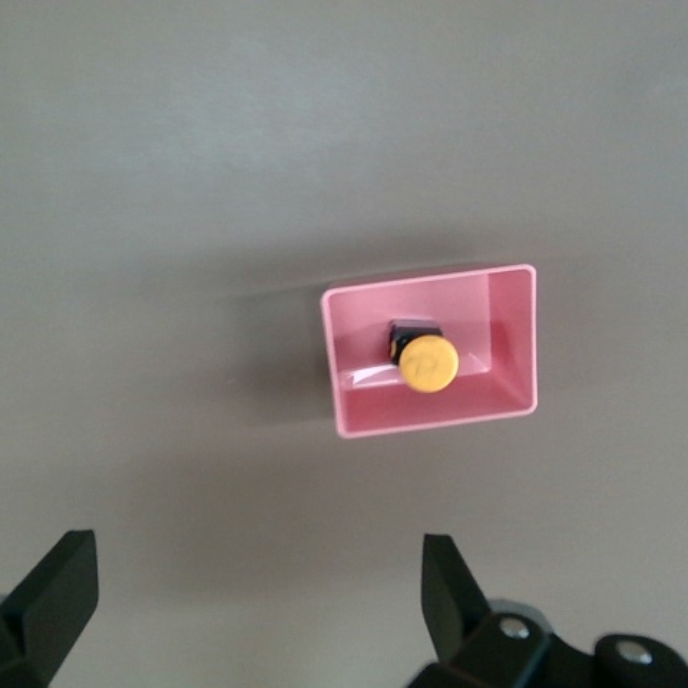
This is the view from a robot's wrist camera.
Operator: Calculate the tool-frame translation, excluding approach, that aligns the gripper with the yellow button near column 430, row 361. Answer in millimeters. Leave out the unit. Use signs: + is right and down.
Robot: (99, -25)
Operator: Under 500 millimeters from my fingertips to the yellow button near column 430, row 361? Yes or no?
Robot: Yes.
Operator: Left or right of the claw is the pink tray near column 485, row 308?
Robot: right
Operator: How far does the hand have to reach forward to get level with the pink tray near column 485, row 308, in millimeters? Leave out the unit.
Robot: 289
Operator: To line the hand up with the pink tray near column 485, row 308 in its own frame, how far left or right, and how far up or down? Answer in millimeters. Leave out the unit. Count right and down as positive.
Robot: (161, -57)
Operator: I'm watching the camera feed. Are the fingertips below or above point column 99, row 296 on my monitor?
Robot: Below.
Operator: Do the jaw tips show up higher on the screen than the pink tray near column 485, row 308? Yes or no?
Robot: No.
